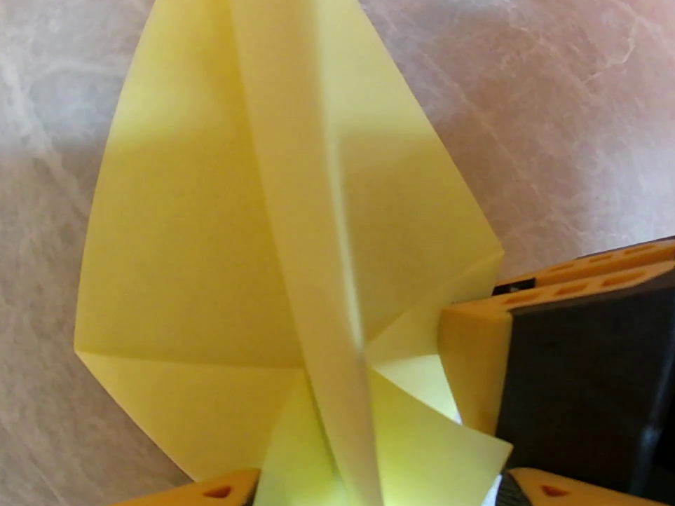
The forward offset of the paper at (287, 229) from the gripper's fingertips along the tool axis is 3.4 centimetres.
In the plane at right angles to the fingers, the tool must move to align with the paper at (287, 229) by 1.3 centimetres to the left and 4.0 centimetres up.
